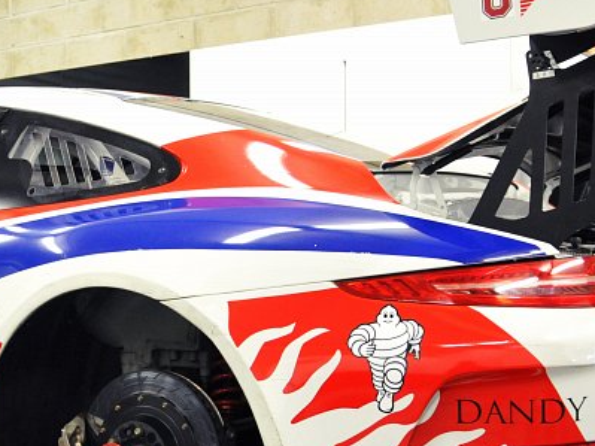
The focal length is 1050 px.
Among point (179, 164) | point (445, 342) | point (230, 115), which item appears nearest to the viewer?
point (445, 342)

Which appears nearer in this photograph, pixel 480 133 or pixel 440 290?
pixel 440 290

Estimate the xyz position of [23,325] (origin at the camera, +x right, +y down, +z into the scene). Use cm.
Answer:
(-56, 21, 211)

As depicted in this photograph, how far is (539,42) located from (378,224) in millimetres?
482

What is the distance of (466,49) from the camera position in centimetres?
521

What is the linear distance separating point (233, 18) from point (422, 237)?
440 centimetres

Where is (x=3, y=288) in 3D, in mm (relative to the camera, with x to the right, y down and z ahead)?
(-608, 136, 2121)

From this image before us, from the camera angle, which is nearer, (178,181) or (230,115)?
(178,181)

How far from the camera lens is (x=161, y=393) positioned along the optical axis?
2.02 metres

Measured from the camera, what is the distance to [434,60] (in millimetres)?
5240

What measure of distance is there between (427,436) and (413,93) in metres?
3.66

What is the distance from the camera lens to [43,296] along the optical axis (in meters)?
2.06

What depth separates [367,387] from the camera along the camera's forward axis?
1.77m

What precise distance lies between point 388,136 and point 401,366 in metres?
3.68

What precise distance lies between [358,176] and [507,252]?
342 mm

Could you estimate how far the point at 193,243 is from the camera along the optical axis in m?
1.93

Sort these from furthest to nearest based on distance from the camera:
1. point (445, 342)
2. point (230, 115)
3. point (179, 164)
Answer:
point (230, 115), point (179, 164), point (445, 342)

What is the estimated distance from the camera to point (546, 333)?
1782 millimetres

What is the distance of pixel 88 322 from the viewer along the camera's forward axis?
2.29 m

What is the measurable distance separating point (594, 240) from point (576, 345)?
1.37ft

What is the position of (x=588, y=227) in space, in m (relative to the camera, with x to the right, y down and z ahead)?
(0.51, 0.01, 1.97)

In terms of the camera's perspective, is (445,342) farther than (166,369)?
No

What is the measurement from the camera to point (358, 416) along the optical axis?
5.81 feet
